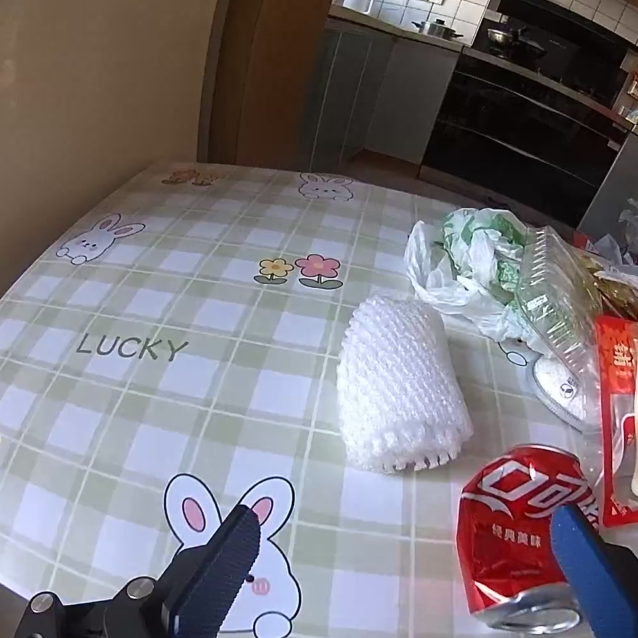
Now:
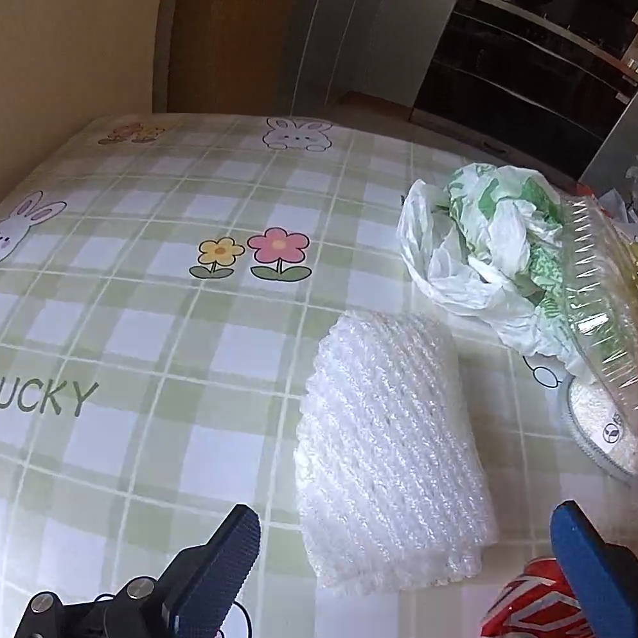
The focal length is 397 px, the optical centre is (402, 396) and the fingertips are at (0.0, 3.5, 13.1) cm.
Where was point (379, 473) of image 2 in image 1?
[391, 393]
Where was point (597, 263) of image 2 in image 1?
[545, 267]
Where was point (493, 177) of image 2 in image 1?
[472, 215]
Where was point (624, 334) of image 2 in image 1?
[562, 310]
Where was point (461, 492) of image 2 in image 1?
[444, 399]
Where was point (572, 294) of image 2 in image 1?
[525, 288]
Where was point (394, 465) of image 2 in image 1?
[401, 388]
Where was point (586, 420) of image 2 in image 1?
[547, 383]
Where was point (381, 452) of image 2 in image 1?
[393, 381]
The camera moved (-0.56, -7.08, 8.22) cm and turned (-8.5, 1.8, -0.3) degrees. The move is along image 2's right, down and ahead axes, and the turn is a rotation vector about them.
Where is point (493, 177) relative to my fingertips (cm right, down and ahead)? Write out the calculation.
In image 1: (472, 215)
Lens distortion: too large to triangulate
Estimated depth ≈ 23.2 cm
Right of the camera ≈ 6.1 cm
Down from the camera ≈ -14.7 cm
Offset = (right, down, depth) − fingertips = (6.1, -14.7, 23.2) − (0.0, 3.5, 13.1) = (6.1, -18.2, 10.1) cm
Between the fingers? no
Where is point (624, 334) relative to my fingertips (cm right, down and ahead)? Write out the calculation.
In image 1: (562, 310)
Lens distortion: large, but it has little effect on this depth
Without the rotation = (562, 310) rotated by (8.5, -1.8, 0.3) degrees = (555, 248)
Parallax in y = 248 − 334 = -86 px
Pixels from centre = 248 − 396 = -148 px
Depth = (focal length × move down − pixels from centre × move ahead) / parallax = (397 × (-7.08) − (-148) × 8.22) / (-86) = (-2810.76 − (-1216.56)) / (-86) = -1594.2 / (-86) = 18.5 cm
Right of the camera ≈ 11.8 cm
Down from the camera ≈ -3.3 cm
Offset = (right, down, depth) − fingertips = (11.8, -3.3, 18.5) − (0.0, 3.5, 13.1) = (11.8, -6.8, 5.4) cm
Between the fingers? no
